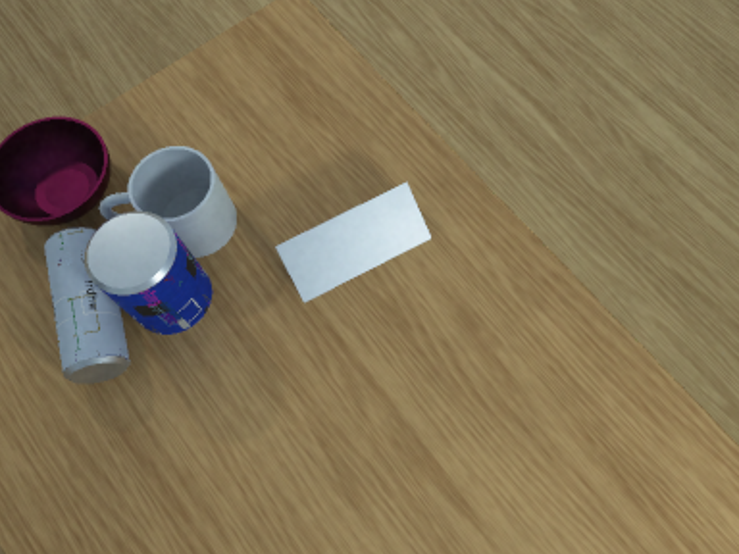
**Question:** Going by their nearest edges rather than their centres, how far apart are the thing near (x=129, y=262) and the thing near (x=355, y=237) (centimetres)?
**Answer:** 6.8

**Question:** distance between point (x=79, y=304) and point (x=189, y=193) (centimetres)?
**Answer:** 15.5

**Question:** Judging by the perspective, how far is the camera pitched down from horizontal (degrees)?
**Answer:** 67

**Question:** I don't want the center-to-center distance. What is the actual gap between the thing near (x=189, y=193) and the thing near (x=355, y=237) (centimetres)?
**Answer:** 6.0

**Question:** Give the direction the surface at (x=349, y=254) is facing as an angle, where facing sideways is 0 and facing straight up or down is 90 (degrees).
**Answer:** 50

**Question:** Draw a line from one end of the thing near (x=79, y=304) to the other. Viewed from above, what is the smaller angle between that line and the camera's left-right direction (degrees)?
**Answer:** 73

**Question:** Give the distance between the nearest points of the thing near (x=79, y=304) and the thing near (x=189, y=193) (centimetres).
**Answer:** 1.2

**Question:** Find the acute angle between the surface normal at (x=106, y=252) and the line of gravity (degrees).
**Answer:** 0

